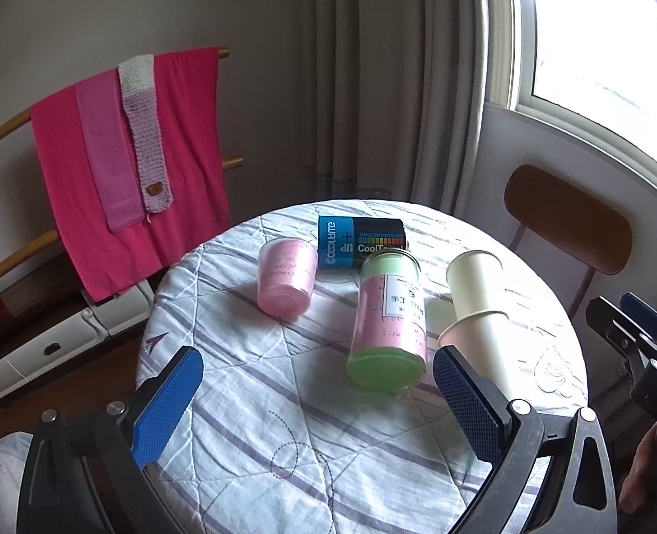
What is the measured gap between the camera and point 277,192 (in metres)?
1.47

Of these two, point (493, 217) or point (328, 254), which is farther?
point (493, 217)

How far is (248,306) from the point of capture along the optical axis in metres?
0.30

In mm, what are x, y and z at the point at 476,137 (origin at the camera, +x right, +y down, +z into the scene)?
(449, -387, 686)

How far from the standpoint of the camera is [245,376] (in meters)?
0.23

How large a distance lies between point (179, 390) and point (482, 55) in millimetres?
921

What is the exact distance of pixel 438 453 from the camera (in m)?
0.18

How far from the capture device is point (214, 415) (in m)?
0.20

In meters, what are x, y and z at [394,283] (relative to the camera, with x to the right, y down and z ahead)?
(0.060, 0.015, 0.247)

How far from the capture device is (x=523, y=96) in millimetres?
651

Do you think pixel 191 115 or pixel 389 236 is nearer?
pixel 389 236

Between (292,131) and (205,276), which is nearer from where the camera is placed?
(205,276)

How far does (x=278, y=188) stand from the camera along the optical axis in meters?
1.47

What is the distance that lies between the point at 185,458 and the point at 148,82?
1.02m

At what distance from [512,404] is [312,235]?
377 millimetres

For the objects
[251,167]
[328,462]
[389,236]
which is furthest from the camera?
[251,167]

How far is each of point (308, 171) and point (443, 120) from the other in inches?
32.35

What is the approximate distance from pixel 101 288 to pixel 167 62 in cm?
85.6

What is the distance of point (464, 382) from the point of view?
0.276ft

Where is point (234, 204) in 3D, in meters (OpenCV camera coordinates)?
(-0.486, -0.325, 1.359)

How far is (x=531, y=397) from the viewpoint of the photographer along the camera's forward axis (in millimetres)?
203

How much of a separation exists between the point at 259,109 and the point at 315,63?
35.6cm

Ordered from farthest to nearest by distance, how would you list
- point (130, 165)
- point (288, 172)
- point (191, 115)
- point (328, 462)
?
point (288, 172) → point (191, 115) → point (130, 165) → point (328, 462)
